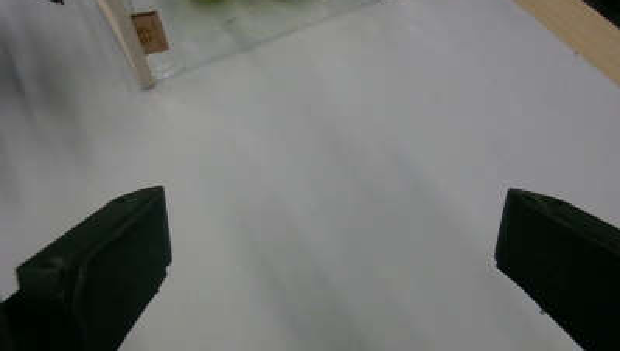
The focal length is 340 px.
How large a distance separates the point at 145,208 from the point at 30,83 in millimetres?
266

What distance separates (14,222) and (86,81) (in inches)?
4.54

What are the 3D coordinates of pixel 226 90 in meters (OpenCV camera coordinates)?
(-0.065, -0.066, 0.261)

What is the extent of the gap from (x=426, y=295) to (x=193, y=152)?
17.9 centimetres

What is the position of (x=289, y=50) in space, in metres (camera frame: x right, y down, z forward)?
(-0.017, -0.104, 0.282)

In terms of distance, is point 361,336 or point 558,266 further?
point 361,336

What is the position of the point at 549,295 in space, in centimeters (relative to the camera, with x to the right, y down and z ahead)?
(5.3, 2.7, 7.5)

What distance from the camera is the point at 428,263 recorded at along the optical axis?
213 mm

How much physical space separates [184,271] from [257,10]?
0.754ft

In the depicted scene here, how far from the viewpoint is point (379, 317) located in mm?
198

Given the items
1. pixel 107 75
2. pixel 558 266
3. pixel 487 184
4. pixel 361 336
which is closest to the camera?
pixel 558 266

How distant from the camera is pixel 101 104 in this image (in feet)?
0.82

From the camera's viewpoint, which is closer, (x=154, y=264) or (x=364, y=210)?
(x=154, y=264)

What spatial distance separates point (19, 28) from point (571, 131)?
0.45 metres

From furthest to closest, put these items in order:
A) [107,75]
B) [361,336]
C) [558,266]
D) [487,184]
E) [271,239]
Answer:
[107,75] → [487,184] → [271,239] → [361,336] → [558,266]

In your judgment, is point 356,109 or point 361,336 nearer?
point 361,336

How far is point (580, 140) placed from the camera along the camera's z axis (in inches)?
10.21

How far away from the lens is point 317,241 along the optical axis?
21.5 centimetres

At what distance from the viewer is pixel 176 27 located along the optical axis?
28.7 centimetres

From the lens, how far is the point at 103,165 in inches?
9.01

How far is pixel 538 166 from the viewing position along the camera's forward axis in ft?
0.81

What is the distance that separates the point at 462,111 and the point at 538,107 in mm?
63

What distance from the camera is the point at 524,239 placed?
0.08 m
